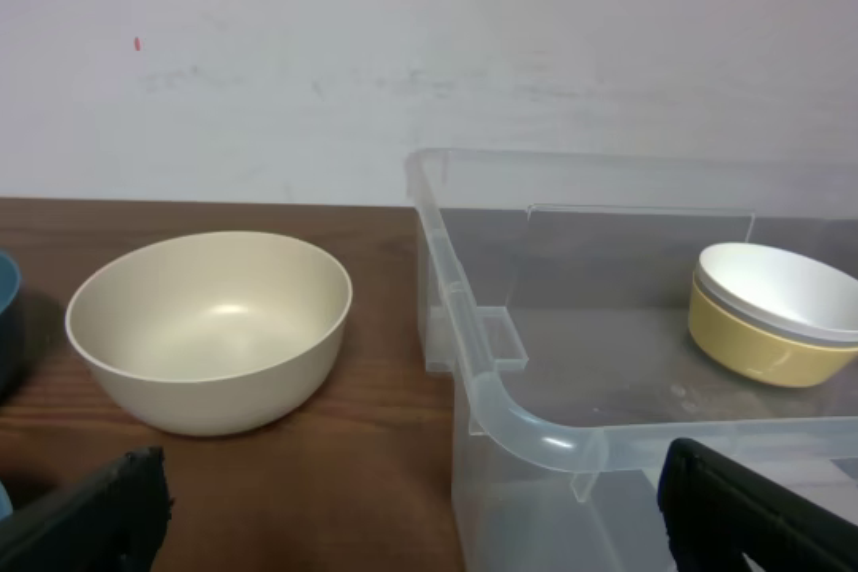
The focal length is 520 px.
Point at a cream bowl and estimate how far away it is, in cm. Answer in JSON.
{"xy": [204, 320], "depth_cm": 37.3}
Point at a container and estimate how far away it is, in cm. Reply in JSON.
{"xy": [564, 237], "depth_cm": 39.1}
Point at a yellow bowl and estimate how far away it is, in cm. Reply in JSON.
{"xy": [784, 363], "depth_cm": 33.1}
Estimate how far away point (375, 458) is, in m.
0.294
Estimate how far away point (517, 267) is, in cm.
40.2
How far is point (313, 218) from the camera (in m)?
0.567
